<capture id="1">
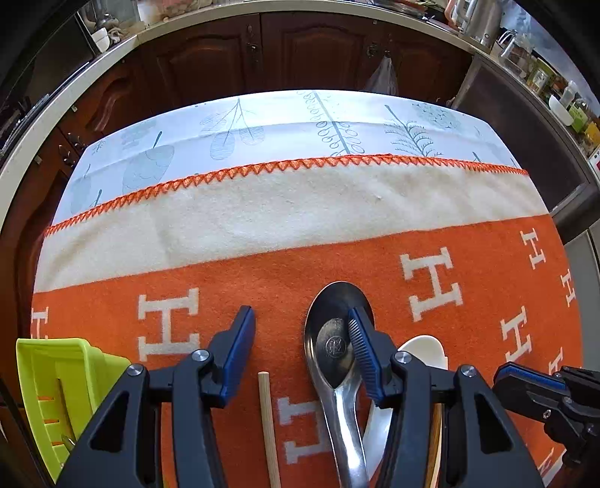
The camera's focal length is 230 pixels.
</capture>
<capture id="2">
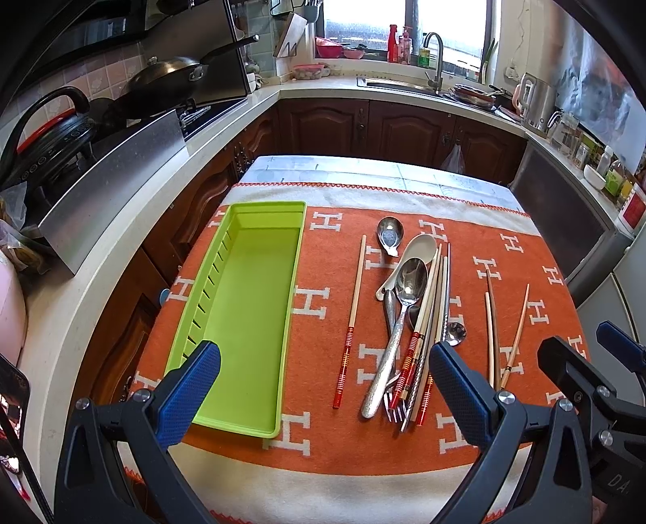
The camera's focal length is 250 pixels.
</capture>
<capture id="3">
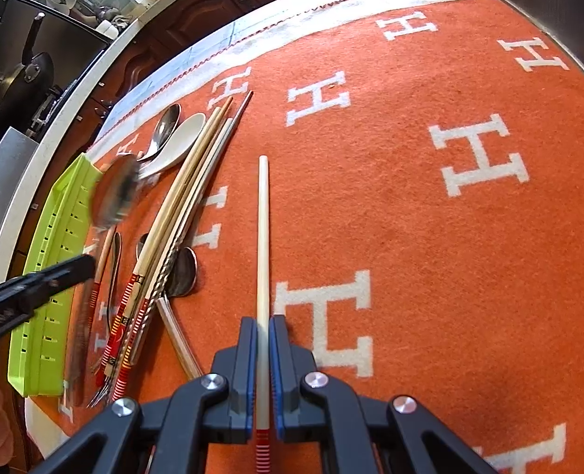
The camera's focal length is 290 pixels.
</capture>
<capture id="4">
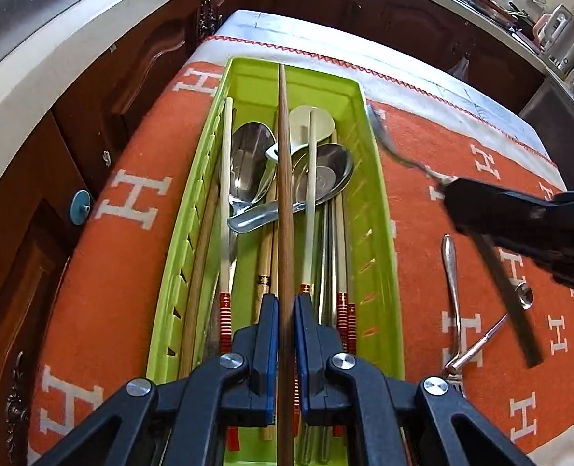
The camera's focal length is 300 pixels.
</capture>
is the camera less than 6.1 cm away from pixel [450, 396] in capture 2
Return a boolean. false
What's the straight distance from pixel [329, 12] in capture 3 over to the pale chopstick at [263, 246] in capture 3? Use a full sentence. A straight line from pixel [329, 12] in capture 3 to the pale chopstick at [263, 246] in capture 3 would be 26.7 cm long.
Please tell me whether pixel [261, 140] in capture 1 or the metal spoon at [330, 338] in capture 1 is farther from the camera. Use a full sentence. Given pixel [261, 140] in capture 1 and the metal spoon at [330, 338] in capture 1, the farther one from the lens is pixel [261, 140] in capture 1.
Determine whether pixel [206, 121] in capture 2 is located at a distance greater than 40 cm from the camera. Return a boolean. true
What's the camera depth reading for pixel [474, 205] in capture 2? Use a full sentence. Seen from the camera, pixel [474, 205] in capture 2 lies at a depth of 42.6 cm.
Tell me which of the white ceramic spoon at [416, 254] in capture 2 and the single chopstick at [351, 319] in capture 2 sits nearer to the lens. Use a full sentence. Of the two, the white ceramic spoon at [416, 254] in capture 2 and the single chopstick at [351, 319] in capture 2, the one nearest the camera is the single chopstick.
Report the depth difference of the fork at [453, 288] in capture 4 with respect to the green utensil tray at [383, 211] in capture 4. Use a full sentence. Taking the green utensil tray at [383, 211] in capture 4 as the reference, the fork at [453, 288] in capture 4 is farther away by 3.9 cm.
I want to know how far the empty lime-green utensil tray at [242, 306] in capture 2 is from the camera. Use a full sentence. The camera is separated from the empty lime-green utensil tray at [242, 306] in capture 2 by 28.8 cm.
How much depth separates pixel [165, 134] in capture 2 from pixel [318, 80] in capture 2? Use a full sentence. Pixel [318, 80] in capture 2 sits deeper in the scene than pixel [165, 134] in capture 2, by 58.5 cm.
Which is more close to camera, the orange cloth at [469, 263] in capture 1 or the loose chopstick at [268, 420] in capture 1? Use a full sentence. Looking at the orange cloth at [469, 263] in capture 1 and the loose chopstick at [268, 420] in capture 1, what sits nearer the lens is the loose chopstick.
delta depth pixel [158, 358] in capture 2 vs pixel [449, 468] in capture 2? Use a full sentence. The distance from the camera to pixel [158, 358] in capture 2 exceeds that to pixel [449, 468] in capture 2 by 7.7 cm.
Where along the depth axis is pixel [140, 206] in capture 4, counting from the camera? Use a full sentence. The camera's distance to pixel [140, 206] in capture 4 comes out to 18.6 cm.
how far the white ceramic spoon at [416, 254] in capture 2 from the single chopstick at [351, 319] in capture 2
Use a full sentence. Taking depth into account, the white ceramic spoon at [416, 254] in capture 2 and the single chopstick at [351, 319] in capture 2 are 13.4 cm apart.
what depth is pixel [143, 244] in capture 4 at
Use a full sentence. The depth of pixel [143, 244] in capture 4 is 17.5 cm.
